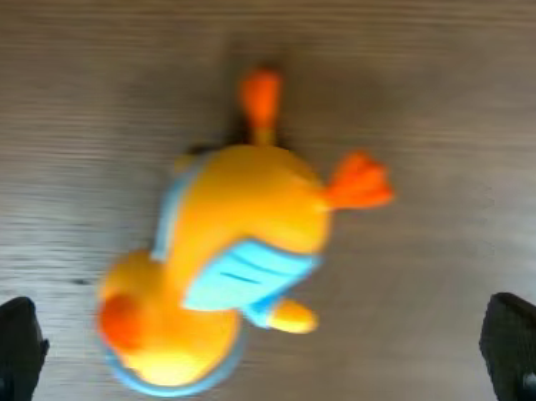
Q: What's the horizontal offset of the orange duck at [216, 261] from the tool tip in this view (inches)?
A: 0.6 in to the left
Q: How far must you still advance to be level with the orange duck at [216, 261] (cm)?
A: 4.2 cm
